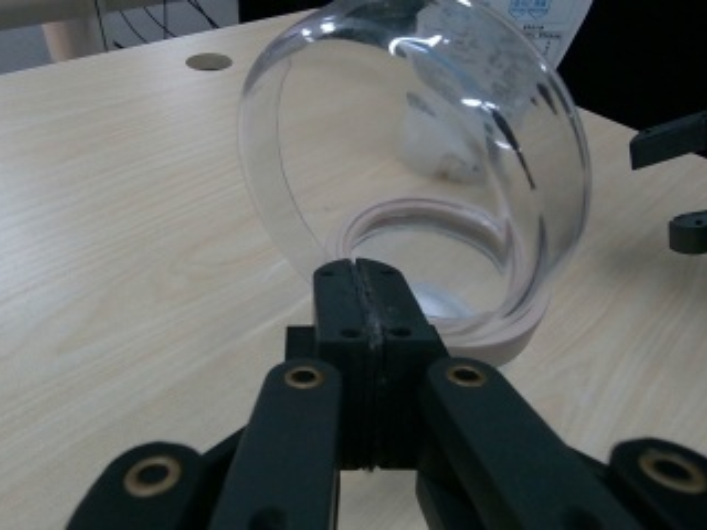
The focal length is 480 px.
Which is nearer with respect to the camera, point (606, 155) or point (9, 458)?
point (9, 458)

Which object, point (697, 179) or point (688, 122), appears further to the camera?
point (697, 179)

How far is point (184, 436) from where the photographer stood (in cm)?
21.1

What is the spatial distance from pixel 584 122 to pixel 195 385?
439mm

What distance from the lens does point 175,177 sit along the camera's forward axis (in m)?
0.34

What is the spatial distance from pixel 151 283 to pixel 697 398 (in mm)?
302

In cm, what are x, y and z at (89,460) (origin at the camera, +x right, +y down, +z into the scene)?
(-11.4, 8.4, 19.7)

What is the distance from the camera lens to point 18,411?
0.21 m

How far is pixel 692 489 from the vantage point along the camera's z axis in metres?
0.06

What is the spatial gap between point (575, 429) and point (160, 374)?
20.5cm

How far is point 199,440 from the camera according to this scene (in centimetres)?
21.0

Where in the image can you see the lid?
(423, 166)

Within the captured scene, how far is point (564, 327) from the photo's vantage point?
28.6cm

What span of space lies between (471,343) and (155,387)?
6.27 inches

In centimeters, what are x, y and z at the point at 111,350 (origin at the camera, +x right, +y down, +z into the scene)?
(-12.4, 4.4, 23.6)

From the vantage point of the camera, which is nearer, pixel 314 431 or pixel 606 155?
pixel 314 431

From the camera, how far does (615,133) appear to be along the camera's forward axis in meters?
0.47

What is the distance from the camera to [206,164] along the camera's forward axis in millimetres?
362
